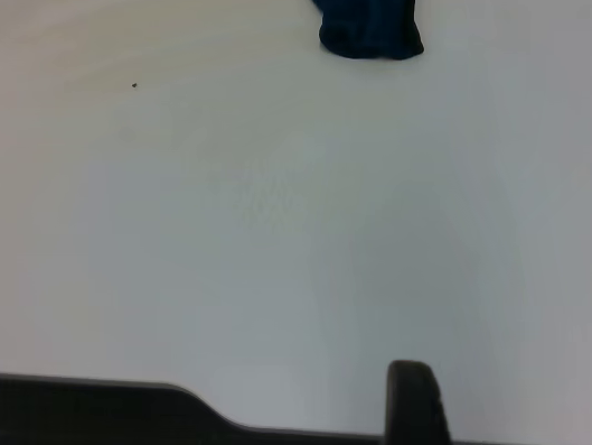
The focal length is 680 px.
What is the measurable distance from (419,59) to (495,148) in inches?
4.03

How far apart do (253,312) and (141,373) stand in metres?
0.085

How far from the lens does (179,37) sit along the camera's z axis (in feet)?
1.928

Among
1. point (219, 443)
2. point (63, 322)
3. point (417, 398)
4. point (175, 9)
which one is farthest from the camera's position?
point (175, 9)

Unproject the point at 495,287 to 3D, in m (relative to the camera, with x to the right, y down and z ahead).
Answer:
(0.141, 0.046, 0.484)

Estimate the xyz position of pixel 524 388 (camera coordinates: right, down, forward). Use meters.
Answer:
(0.151, 0.110, 0.453)

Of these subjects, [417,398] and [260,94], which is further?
[260,94]

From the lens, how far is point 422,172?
526 mm

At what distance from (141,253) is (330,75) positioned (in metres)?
0.215

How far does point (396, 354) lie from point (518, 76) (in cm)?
26.0

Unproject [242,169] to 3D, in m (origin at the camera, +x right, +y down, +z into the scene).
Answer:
(-0.042, -0.041, 0.529)

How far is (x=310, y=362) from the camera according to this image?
1.516 feet

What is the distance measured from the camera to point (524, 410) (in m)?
0.447

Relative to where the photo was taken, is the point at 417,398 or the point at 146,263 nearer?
the point at 417,398

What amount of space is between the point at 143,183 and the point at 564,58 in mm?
360

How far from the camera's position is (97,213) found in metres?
0.514

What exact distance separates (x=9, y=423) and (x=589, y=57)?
1.714ft

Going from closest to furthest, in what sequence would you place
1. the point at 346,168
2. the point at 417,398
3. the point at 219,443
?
1. the point at 417,398
2. the point at 219,443
3. the point at 346,168

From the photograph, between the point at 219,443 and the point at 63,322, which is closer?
the point at 219,443

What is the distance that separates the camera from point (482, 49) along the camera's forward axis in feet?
1.897

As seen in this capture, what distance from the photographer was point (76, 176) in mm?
529

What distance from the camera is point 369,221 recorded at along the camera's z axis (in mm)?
508

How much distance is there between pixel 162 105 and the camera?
55.7cm
